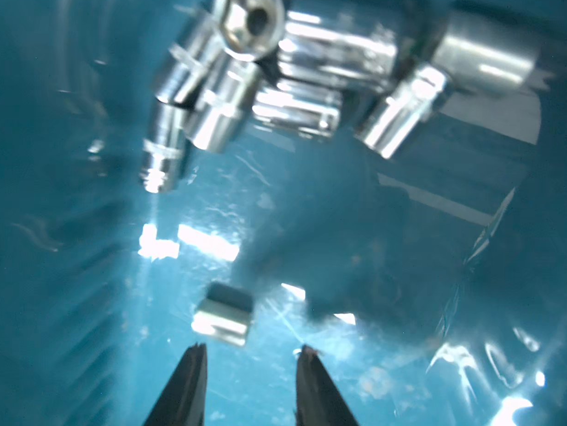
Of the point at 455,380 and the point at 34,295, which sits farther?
the point at 455,380

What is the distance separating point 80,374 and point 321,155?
0.110 meters

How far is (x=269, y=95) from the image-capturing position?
3.03 inches

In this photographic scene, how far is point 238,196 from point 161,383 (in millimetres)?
89

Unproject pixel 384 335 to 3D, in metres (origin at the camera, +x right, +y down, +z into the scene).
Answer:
(0.032, 0.037, 0.110)

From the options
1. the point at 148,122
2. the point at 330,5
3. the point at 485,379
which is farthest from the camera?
the point at 485,379

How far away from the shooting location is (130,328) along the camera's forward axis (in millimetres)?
124

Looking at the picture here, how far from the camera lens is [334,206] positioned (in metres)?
0.097

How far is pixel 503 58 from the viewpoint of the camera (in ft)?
0.224

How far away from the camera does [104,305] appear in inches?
4.25

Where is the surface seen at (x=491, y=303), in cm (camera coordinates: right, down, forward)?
(6.0, 2.4, 10.1)

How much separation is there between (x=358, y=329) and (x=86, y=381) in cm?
10.0

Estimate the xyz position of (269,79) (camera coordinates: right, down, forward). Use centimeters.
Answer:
(-0.4, -3.2, 7.7)

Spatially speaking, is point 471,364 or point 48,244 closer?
point 48,244

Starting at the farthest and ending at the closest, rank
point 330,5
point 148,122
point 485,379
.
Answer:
1. point 485,379
2. point 148,122
3. point 330,5

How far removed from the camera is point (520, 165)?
0.086 meters

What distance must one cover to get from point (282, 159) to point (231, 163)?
0.64 inches

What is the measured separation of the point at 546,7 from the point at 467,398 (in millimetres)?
106

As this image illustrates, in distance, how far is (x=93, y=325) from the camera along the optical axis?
10.5 cm

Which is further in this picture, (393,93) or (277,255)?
(277,255)

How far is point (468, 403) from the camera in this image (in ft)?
0.376

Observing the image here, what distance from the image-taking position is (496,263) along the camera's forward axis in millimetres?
97
